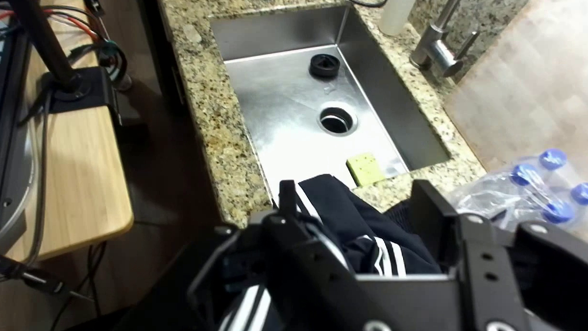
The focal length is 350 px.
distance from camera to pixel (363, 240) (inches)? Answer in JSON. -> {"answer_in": 19.2}
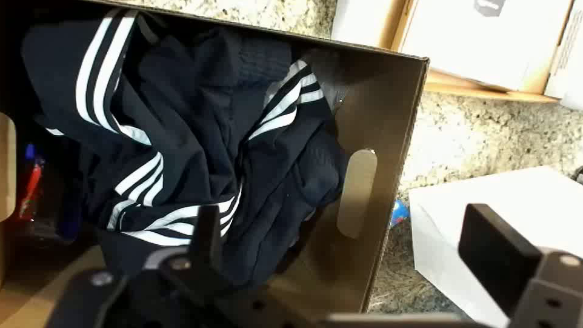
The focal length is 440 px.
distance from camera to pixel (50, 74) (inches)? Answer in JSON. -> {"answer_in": 14.0}
